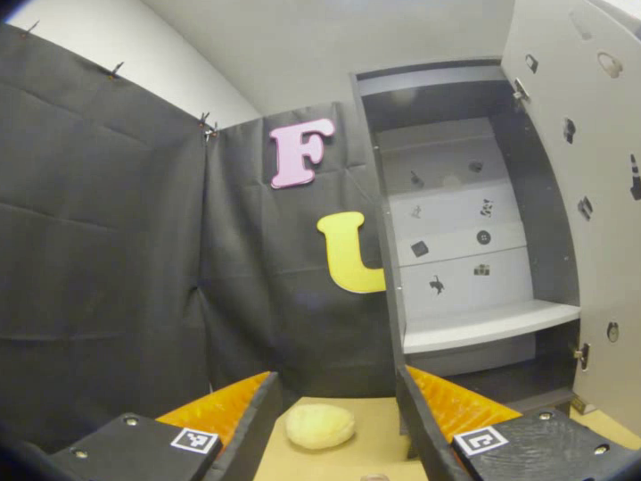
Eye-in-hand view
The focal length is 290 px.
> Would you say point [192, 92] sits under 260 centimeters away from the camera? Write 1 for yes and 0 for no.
1
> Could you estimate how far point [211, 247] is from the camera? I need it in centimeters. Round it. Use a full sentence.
The estimated depth of point [211, 247] from the camera is 113 centimeters.
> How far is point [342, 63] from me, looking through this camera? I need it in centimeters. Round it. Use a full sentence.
In this image, the depth of point [342, 63] is roughly 214 centimeters.
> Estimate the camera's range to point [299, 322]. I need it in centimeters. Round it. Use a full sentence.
The distance between the camera and point [299, 322] comes out to 101 centimeters.
